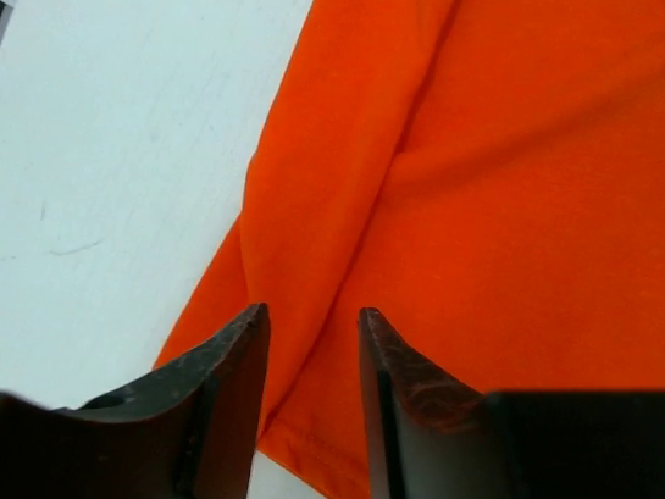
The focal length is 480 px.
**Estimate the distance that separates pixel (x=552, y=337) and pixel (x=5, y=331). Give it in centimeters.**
roughly 30.1 cm

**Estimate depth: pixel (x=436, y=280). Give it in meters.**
Pixel (x=436, y=280) sits about 0.194 m away.

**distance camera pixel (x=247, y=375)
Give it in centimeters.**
I'd estimate 11.4 cm.

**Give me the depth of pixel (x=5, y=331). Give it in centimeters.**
28.5 cm, roughly.

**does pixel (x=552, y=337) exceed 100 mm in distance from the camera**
Yes

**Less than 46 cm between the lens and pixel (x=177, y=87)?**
Yes

